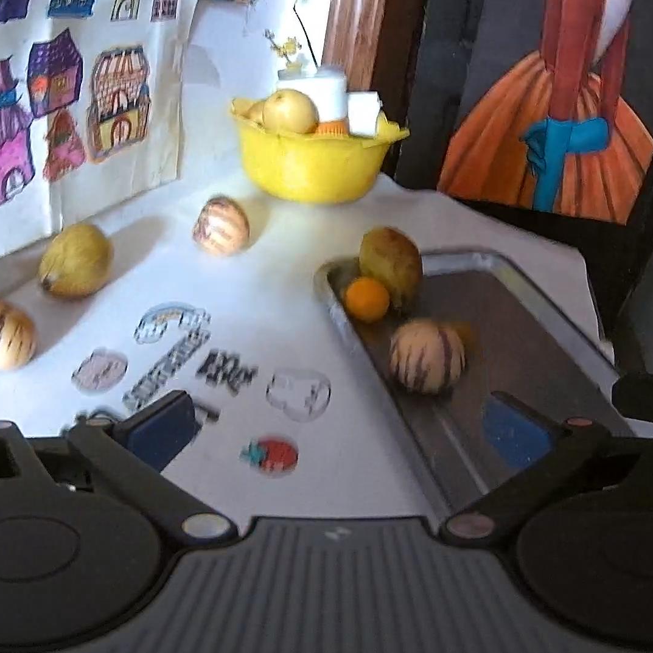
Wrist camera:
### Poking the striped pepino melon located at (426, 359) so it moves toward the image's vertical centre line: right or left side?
right

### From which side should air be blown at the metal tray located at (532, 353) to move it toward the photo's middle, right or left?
right

